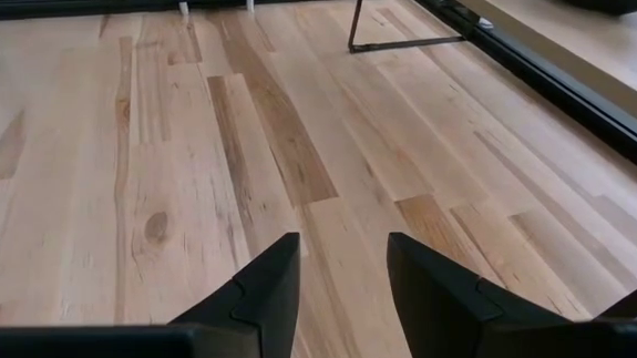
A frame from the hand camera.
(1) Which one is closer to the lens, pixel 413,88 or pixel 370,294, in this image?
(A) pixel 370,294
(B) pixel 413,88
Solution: (A)
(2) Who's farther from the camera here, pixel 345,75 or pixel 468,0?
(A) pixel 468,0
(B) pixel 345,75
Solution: (B)
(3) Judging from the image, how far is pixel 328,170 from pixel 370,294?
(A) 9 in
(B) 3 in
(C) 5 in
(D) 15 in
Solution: (C)
